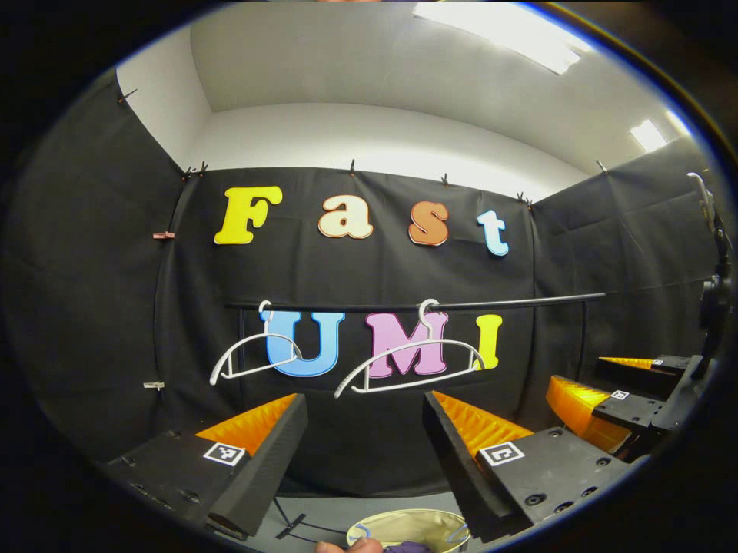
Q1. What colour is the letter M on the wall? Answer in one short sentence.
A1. The letter M is pinkish purple.

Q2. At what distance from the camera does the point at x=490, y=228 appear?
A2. 119.5cm

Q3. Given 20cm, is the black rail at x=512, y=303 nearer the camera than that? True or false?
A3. false

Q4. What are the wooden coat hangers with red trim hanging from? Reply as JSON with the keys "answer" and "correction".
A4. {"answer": "a black horizontal rod", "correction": "The hangers are plain white, not wooden with red trim."}

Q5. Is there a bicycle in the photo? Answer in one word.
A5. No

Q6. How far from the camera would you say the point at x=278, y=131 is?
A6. 148.6cm

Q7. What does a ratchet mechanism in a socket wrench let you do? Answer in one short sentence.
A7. It lets you turn a fastener in one direction while swinging the handle back freely without removing the socket.

